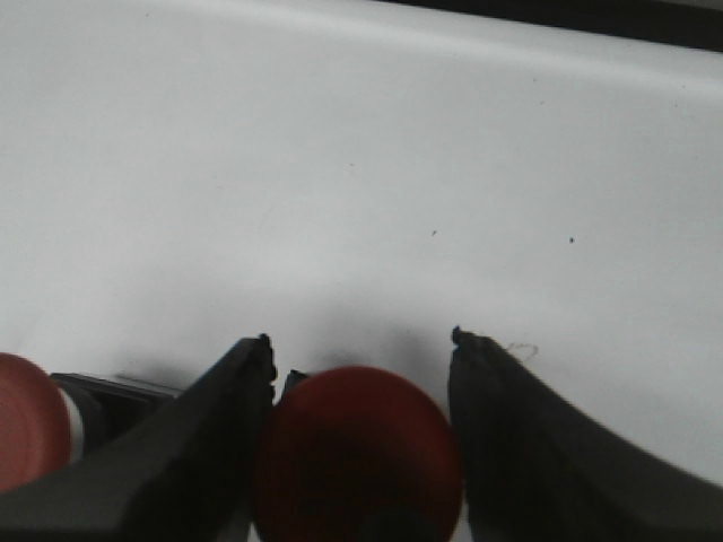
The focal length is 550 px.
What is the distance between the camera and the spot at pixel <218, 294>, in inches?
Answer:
Around 7.4 inches.
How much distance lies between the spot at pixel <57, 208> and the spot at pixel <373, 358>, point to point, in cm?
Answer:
Around 12.7 centimetres.
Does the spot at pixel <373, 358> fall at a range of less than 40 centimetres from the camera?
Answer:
yes
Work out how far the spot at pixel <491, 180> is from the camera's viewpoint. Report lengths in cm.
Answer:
It's about 19.0 centimetres away.
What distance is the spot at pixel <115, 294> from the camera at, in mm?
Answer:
The depth is 191 millimetres.
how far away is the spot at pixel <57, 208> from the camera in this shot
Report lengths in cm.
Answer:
20.2 centimetres from the camera.
